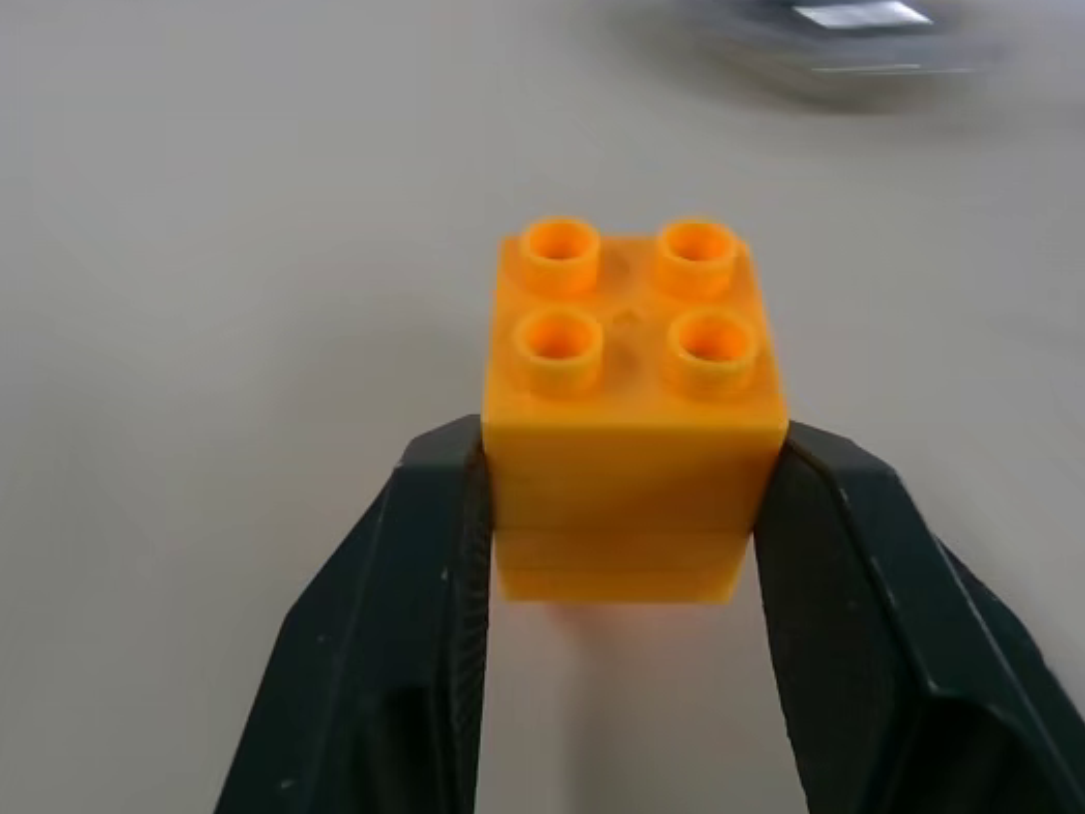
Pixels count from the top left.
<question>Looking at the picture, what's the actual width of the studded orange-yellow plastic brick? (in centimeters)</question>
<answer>about 3.1 centimetres</answer>
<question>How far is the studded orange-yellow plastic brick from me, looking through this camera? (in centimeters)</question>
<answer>about 8.6 centimetres</answer>
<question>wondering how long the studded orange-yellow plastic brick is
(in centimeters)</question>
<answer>about 4.8 centimetres</answer>
